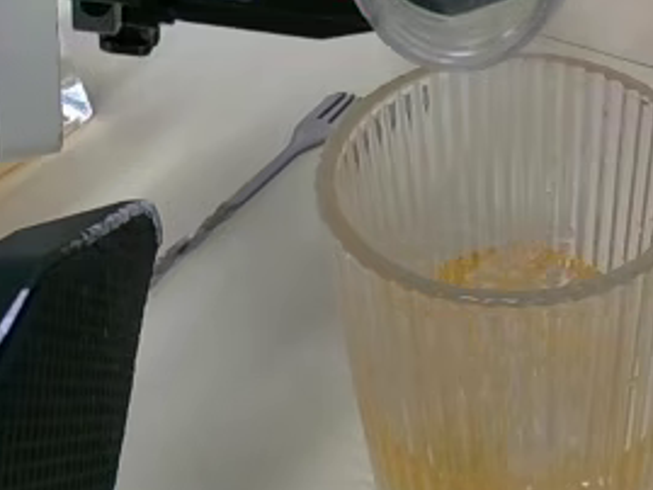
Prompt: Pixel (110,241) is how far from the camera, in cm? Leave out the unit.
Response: 9.2

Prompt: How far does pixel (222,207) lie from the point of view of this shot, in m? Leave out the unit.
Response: 0.302

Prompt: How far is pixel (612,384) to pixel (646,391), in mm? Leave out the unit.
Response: 11

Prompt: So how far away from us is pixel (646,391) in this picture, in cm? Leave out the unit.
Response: 16.7

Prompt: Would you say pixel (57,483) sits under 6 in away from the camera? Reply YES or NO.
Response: YES

